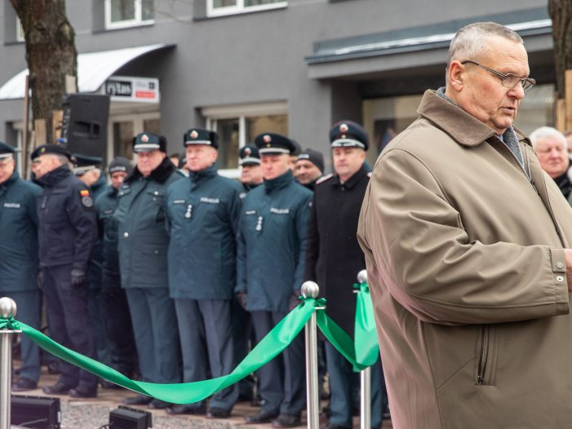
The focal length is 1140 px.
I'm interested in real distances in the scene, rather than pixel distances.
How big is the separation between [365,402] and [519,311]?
321 cm

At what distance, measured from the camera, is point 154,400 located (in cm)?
950

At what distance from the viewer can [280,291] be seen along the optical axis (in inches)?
344

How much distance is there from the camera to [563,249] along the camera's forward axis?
11.1 feet

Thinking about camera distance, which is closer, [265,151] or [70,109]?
[265,151]

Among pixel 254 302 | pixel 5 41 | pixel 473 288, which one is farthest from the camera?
pixel 5 41

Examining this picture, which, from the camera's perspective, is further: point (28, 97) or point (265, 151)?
point (28, 97)

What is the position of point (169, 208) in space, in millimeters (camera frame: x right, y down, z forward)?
(-976, -51, 9512)

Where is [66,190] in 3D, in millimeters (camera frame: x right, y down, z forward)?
(-1980, -217, 10248)

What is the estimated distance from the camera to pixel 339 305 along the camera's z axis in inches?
320

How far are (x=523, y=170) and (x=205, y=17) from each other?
57.8 feet

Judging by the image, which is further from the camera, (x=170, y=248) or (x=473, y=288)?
(x=170, y=248)

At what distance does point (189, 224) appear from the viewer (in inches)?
367

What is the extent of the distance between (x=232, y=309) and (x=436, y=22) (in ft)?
31.0

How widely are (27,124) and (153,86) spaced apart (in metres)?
8.03

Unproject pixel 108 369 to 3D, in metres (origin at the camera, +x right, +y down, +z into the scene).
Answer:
(-0.80, 0.70, 5.17)

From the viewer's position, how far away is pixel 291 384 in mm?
8623

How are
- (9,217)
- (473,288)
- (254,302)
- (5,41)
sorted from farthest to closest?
1. (5,41)
2. (9,217)
3. (254,302)
4. (473,288)

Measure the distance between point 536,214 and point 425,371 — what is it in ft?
1.98

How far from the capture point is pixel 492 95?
11.9 feet

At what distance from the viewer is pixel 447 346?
340 centimetres

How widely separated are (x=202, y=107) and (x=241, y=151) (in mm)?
10549

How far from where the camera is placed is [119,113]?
75.2ft
